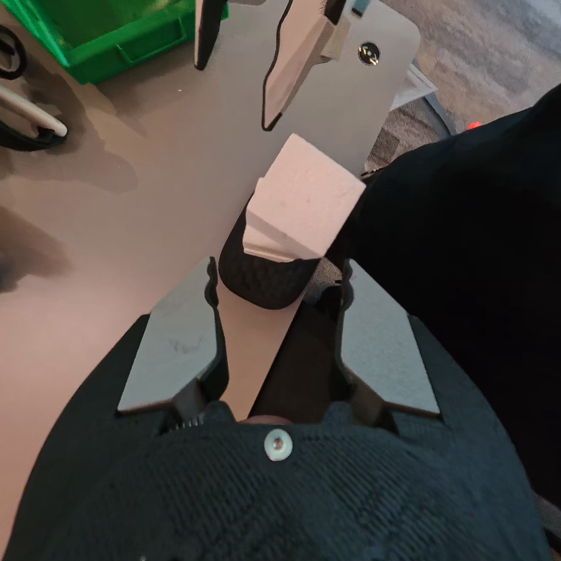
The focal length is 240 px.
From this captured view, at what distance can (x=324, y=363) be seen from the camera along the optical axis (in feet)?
1.048

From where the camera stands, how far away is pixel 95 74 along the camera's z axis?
280 millimetres

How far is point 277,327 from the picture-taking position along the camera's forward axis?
348mm

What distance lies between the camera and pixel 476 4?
3.934 feet

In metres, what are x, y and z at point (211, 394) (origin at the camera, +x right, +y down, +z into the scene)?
(-0.021, 0.035, 0.072)

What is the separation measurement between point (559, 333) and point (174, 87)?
464 mm

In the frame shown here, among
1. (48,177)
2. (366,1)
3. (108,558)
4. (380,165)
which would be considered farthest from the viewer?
(380,165)

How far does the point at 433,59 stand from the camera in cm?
118.5

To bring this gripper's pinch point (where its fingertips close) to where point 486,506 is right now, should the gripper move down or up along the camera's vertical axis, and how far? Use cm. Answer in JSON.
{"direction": "down", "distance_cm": 5.8}

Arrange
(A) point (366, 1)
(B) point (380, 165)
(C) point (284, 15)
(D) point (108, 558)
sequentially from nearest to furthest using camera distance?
(D) point (108, 558) < (C) point (284, 15) < (A) point (366, 1) < (B) point (380, 165)

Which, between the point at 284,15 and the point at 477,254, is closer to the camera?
the point at 284,15

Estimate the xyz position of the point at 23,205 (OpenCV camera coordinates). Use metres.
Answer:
(-0.332, -0.097, 0.305)

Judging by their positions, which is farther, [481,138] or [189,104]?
[189,104]

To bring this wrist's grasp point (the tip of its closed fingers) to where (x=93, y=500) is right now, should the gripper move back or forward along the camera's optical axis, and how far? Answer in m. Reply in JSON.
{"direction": "back", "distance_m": 0.110}

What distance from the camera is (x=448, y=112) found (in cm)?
120.6

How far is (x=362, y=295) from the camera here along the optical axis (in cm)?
9.9

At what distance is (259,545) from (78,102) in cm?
46.6

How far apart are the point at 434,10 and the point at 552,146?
68.24 inches

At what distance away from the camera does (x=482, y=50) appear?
1.213 m

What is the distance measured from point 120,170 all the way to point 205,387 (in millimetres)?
363

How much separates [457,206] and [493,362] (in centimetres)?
12.5

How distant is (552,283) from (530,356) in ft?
0.153

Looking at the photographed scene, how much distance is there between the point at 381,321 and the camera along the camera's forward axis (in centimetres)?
8.7

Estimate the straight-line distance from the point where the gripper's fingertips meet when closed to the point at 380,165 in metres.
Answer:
1.269

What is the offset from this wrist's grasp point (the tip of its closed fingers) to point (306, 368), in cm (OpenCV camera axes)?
(3.7, 14.0, 18.4)

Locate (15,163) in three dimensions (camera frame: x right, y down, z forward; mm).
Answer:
(-341, -150, 302)

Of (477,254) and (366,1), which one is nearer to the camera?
(477,254)
